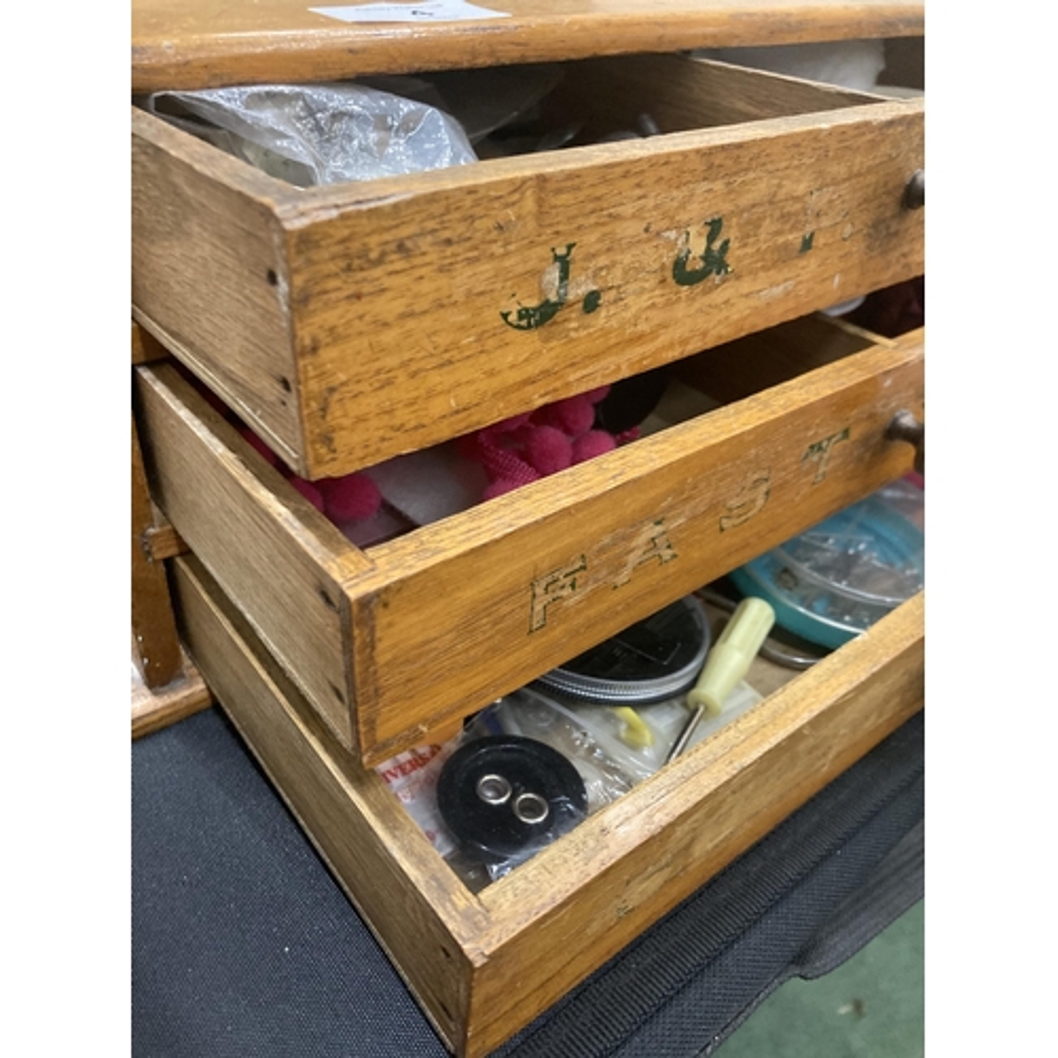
Query: wondering how long the metal tin lid at (640, 659) is
Result: 7.3 centimetres
Query: What is the direct line distance between the clear plastic packet at (320, 130) and the teal plastic lid at (841, 570)?
Result: 31.9 centimetres
